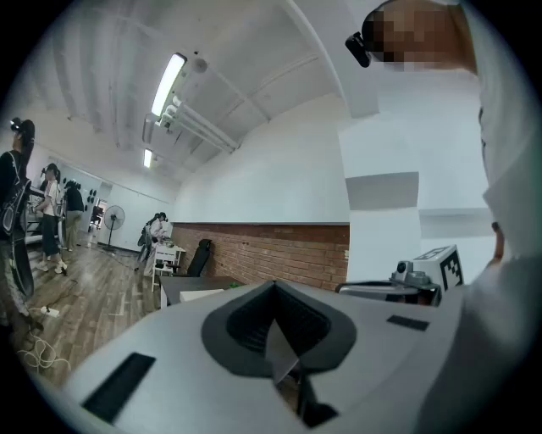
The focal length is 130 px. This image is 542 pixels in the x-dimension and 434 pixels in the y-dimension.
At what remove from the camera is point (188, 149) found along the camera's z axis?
2640mm

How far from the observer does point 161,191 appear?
3837mm

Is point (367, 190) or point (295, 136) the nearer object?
point (367, 190)

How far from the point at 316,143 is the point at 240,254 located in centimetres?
146.3

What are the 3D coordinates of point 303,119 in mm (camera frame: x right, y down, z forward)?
(372, -1151, 1273)

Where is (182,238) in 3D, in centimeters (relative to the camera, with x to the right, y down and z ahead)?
(-243.6, 58.3, 304.3)

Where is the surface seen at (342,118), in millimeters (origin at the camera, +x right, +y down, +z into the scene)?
(679, -956, 956)

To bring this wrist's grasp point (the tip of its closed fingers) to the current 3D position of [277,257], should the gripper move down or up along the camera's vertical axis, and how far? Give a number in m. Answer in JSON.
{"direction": "down", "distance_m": 0.323}

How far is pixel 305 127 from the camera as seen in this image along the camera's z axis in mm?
1221

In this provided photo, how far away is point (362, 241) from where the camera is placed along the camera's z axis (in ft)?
2.05

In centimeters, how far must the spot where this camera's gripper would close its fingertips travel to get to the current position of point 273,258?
113.4

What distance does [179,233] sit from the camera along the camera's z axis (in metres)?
3.35

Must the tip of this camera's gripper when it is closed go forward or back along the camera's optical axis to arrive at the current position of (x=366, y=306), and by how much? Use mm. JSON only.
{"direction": "back", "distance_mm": 52}

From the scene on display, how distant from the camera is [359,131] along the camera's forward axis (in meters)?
0.63

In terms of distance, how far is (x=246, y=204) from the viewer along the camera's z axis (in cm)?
144.5

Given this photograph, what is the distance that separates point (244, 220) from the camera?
4.567 ft

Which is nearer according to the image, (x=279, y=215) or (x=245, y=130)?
(x=279, y=215)

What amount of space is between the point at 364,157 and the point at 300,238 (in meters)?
0.77

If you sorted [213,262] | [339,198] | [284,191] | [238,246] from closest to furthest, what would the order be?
[339,198] < [284,191] < [238,246] < [213,262]

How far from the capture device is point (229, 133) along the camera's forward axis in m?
2.13

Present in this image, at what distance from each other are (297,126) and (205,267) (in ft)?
8.00

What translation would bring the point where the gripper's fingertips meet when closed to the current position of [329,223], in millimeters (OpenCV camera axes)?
(394, -10, 748)

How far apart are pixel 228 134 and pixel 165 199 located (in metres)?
3.76

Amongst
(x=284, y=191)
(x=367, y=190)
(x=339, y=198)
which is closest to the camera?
(x=367, y=190)

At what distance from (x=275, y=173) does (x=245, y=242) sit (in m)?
0.86

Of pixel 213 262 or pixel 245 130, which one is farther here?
pixel 245 130

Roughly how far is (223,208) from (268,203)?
0.85 m
